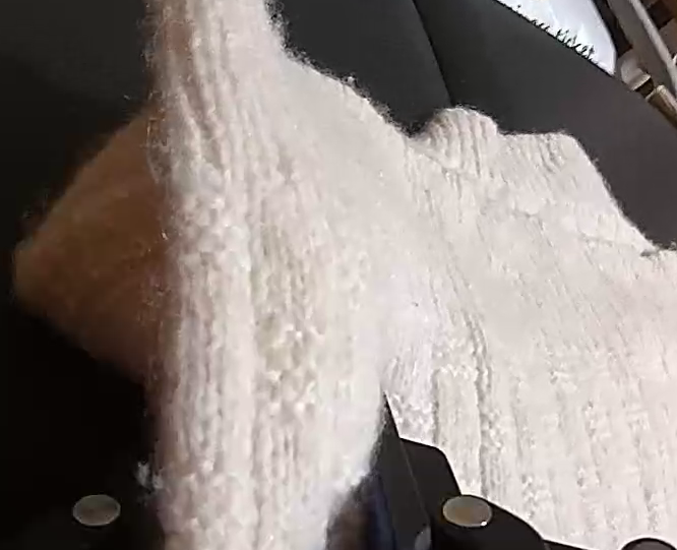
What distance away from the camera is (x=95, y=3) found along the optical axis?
211 mm

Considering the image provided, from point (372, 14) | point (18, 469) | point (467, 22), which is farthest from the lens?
point (467, 22)

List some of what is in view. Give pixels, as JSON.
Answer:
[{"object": "white knit sweater", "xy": [497, 289]}]

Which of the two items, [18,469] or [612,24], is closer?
[18,469]

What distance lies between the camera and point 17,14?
188 millimetres

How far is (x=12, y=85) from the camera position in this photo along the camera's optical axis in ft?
0.583

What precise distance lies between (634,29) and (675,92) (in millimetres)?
138

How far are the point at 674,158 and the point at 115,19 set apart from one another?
568 mm

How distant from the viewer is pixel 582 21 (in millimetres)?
821

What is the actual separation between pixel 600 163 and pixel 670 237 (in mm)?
106

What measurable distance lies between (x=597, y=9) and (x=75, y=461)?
1.024m

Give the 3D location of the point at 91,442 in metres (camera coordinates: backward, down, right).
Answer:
(-0.155, 0.046, -0.065)

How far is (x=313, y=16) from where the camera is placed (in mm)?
286

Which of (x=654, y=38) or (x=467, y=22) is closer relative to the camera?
(x=467, y=22)

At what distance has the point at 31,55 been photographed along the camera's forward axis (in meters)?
0.186

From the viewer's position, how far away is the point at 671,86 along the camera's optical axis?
81.1 cm

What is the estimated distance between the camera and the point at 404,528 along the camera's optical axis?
0.265 ft

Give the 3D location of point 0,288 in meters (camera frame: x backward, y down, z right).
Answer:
(-0.154, 0.005, -0.092)
